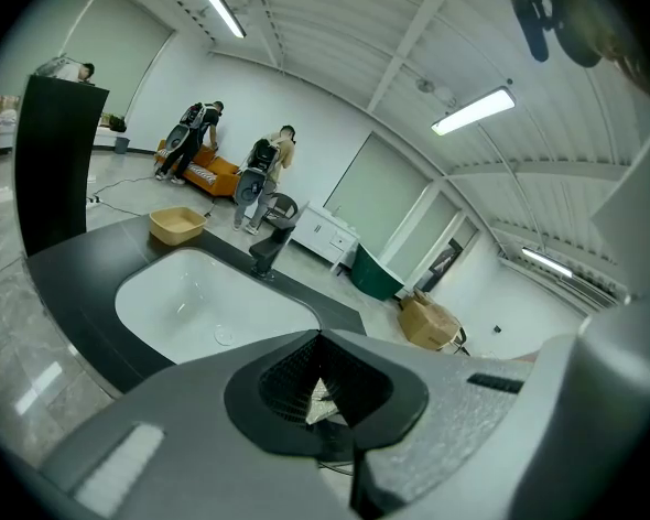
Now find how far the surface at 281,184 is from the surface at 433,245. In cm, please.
357.6 cm
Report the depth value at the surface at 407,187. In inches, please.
119.9 in
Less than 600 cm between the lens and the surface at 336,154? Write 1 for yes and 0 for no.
1
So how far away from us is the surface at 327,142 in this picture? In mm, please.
2678 mm
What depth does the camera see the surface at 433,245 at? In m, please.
3.467 m
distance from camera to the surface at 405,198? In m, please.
3.133 m
